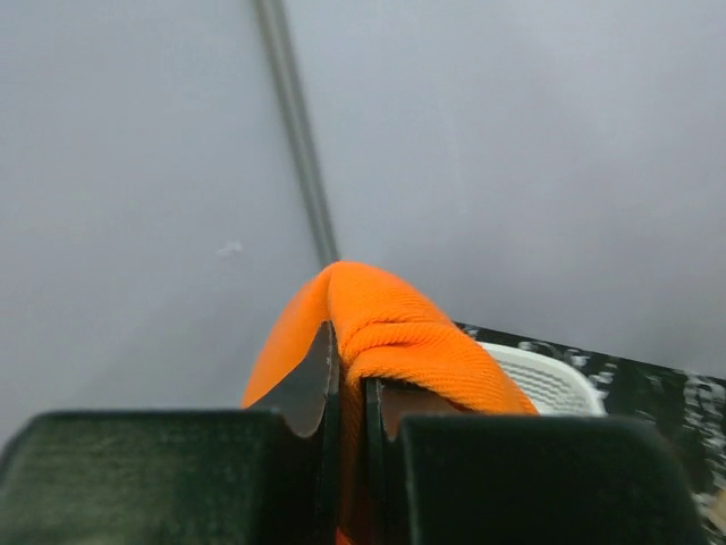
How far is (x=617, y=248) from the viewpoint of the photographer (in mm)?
561

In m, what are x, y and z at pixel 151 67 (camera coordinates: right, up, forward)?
(-0.205, 0.201, 0.421)

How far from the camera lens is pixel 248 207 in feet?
1.912

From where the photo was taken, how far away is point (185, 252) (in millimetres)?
500

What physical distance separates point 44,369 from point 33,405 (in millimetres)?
32

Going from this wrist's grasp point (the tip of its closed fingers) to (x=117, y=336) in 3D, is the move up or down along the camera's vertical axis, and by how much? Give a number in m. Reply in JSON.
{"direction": "down", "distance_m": 0.041}

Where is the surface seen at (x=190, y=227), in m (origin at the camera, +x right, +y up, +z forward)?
(-0.198, 0.055, 0.499)

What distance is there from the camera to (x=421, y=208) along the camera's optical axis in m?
0.648

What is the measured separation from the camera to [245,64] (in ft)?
1.729

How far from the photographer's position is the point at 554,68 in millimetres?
457

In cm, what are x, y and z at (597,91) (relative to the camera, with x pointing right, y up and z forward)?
(24.2, 19.2, 45.5)

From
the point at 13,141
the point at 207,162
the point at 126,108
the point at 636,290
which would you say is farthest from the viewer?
the point at 636,290

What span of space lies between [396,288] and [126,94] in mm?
393

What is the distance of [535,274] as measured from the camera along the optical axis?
2.104 feet

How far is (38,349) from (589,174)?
0.589m

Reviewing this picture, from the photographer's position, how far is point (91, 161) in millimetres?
386

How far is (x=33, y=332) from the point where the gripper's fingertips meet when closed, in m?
0.355

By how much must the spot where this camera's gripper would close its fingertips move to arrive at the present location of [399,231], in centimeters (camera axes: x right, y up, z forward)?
(5.7, 9.1, 54.6)

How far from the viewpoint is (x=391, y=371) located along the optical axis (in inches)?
3.71

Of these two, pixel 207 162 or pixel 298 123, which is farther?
pixel 298 123

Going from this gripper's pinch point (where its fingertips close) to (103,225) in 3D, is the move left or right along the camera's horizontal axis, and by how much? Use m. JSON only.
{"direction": "left", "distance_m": 0.240}

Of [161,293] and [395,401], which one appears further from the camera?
[161,293]

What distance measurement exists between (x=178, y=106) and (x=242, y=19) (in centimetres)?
14.2

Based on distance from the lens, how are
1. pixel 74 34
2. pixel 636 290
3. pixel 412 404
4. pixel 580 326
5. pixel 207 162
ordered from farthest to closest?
pixel 580 326 > pixel 636 290 > pixel 207 162 > pixel 74 34 > pixel 412 404

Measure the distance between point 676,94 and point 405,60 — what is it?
28.3 centimetres

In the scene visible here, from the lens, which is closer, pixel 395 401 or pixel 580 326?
pixel 395 401
